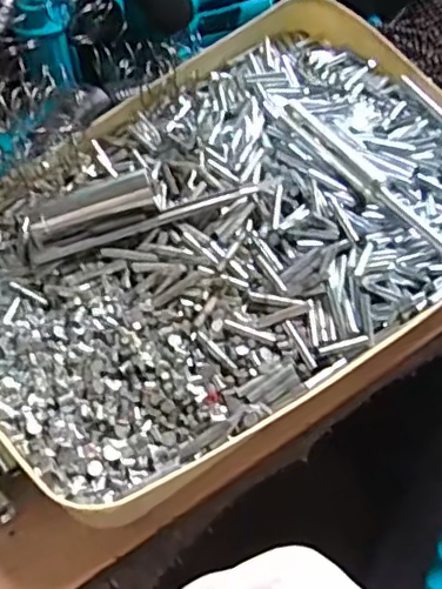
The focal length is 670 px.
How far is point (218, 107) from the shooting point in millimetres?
433

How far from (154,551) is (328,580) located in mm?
96

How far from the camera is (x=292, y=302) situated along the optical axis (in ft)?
1.138

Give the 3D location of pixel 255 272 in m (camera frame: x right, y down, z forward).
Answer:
(0.019, -0.012, 0.359)

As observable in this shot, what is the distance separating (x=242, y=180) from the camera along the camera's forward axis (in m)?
0.389

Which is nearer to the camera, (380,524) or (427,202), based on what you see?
(427,202)

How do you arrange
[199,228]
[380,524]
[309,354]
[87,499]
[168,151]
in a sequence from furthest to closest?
[380,524]
[168,151]
[199,228]
[309,354]
[87,499]

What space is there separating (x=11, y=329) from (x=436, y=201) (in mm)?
255

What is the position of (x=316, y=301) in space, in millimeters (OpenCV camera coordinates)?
(51, 4, 351)

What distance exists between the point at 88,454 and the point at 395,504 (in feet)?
1.098

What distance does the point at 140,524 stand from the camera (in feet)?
1.116

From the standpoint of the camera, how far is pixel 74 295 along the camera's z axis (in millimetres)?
357

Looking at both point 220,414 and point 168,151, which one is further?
point 168,151

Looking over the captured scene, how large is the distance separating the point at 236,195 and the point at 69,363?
0.418ft

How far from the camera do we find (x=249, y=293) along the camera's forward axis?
0.352 metres

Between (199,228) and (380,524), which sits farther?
(380,524)

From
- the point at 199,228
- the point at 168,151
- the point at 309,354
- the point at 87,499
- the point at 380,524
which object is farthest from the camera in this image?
the point at 380,524

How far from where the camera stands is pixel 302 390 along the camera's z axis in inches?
12.96

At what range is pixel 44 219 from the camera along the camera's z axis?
0.367 meters

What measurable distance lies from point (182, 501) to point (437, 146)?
0.867ft

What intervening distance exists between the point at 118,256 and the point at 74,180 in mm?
72

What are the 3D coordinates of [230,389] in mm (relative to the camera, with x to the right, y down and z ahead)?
(5, 47, 329)

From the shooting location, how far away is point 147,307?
13.84 inches
